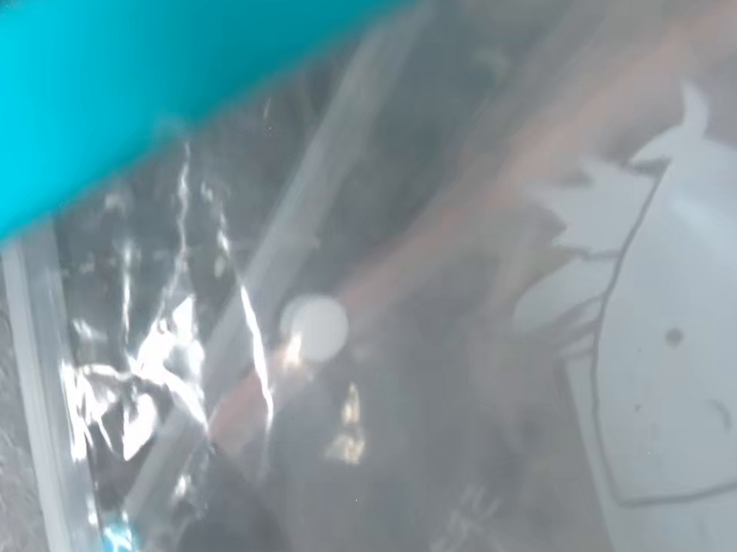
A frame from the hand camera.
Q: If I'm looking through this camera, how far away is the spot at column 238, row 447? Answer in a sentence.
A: The depth of the spot at column 238, row 447 is 14.8 centimetres.
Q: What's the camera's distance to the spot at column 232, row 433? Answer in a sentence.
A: The z-distance from the camera to the spot at column 232, row 433 is 14.7 centimetres.
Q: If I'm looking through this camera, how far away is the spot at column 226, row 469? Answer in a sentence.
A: The range from the camera to the spot at column 226, row 469 is 14.7 centimetres.
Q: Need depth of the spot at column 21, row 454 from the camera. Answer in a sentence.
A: Measured from the camera, the spot at column 21, row 454 is 12.3 centimetres away.
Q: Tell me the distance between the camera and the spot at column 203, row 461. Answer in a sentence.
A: The range from the camera to the spot at column 203, row 461 is 14.4 centimetres.
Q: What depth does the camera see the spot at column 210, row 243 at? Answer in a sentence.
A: The depth of the spot at column 210, row 243 is 14.5 centimetres.
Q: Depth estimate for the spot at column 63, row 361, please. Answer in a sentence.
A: The camera depth at the spot at column 63, row 361 is 12.8 centimetres.
